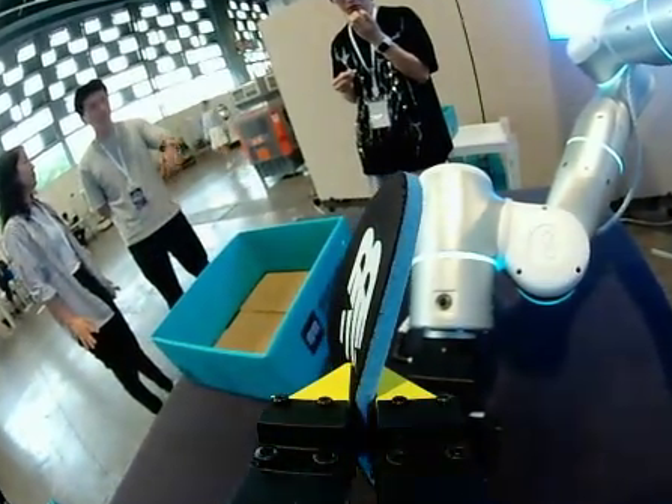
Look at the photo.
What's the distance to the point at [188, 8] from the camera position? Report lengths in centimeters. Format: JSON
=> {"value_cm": 549.3}
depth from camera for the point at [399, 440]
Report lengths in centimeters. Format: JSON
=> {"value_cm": 7.4}
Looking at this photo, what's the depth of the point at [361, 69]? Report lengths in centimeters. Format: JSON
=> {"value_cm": 104.4}
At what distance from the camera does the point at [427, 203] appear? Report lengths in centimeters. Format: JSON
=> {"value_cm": 33.7}
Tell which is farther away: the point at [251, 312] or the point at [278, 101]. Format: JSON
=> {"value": "point at [278, 101]"}
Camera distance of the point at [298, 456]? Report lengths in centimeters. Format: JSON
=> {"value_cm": 7.0}
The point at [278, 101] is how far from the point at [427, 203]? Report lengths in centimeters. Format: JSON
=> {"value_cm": 407.3}
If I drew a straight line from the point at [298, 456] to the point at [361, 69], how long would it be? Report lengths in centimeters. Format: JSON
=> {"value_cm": 122.0}
